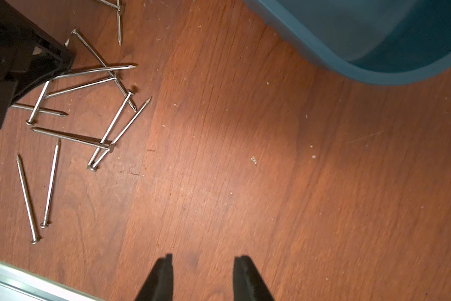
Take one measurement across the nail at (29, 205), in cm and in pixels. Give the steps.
Physical size: about 7.1 cm
Edges: (20, 155), (36, 242)
Size in the image = sqrt((36 - 20)^2 + (242 - 155)^2) = 88 px
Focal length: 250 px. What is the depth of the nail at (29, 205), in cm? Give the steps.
Distance = focal length * physical size / size in the image = 250 * 7.1 / 88 = 20.2 cm
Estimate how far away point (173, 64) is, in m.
0.194
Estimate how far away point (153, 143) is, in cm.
20.3
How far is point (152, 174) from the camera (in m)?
0.207
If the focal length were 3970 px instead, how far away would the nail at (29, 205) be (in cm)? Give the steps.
Distance = focal length * physical size / size in the image = 3970 * 7.1 / 88 = 320.3 cm
